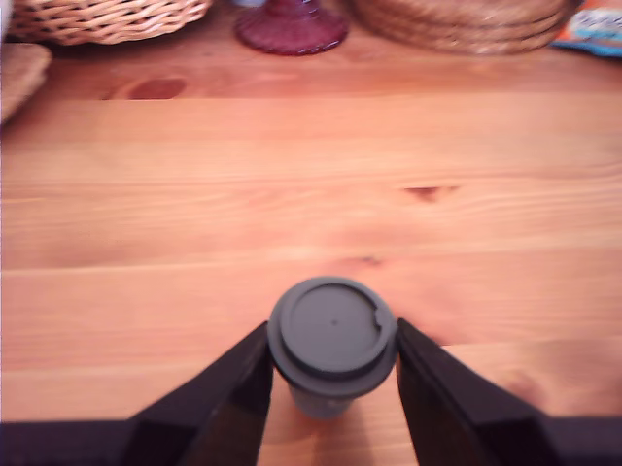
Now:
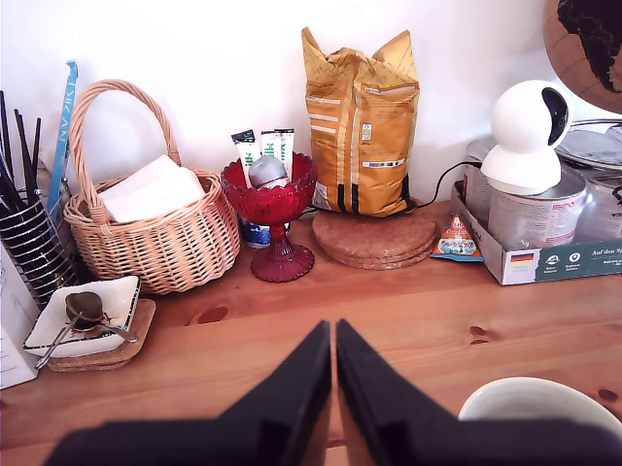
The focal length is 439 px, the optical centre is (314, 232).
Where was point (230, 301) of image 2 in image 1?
[193, 72]
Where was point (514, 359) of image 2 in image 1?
out of view
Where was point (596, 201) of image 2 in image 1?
out of view
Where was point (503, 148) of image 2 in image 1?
out of view
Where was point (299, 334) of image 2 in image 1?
[320, 135]
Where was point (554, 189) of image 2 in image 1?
out of view
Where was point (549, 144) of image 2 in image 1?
out of view
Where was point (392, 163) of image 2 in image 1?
out of view
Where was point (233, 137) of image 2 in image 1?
out of view
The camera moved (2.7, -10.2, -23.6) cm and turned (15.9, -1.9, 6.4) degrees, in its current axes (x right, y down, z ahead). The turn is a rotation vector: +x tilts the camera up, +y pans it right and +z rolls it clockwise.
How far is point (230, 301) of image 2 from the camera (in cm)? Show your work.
Same point in image 1: (193, 72)
Lens distortion: small
Corrected for the turn = (193, 72) rotated by (-15.9, 1.9, -6.4) degrees = (205, 213)
Disparity in y = 213 - 301 = -88 px
Pixels from centre = 213 - 232 = -19 px
Depth = (focal length * move down - pixels from centre * move ahead) / disparity = (439 * (-10.2) - (-19) * (-23.6)) / (-88) = (-4477.8 - 448.4) / (-88) = -4926.2 / (-88) = 56.0 cm
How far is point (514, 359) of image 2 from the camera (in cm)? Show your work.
Same point in image 1: out of view, so can't triangulate
Depth: about 45.1 cm
